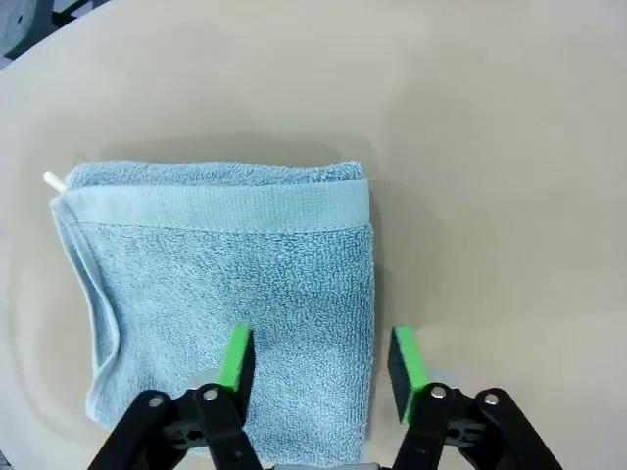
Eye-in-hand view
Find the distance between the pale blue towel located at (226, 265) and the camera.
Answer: Looks like 14.4 centimeters.
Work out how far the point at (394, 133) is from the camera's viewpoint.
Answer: Maybe 15.2 centimeters.
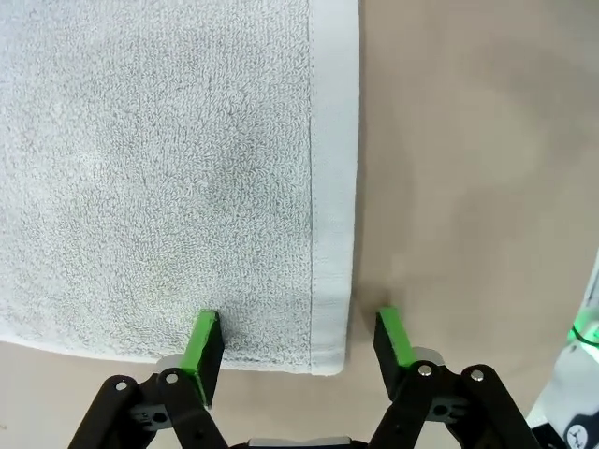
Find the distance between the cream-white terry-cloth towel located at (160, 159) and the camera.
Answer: Looks like 12.3 centimeters.
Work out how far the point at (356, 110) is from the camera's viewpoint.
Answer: Maybe 11.7 centimeters.
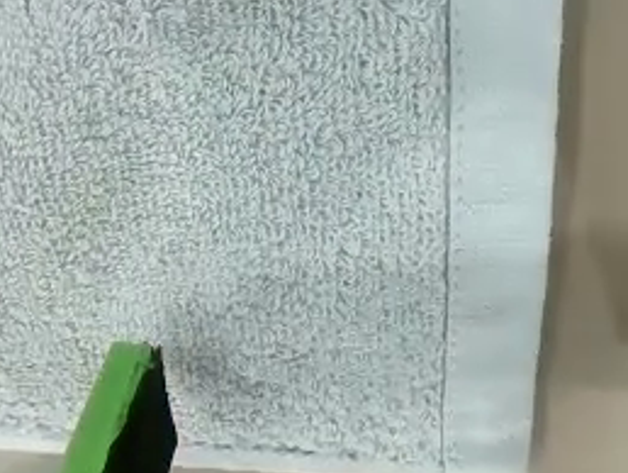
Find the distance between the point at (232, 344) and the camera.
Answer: Looks like 16.0 centimeters.
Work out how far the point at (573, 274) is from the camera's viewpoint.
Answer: Maybe 14.5 centimeters.
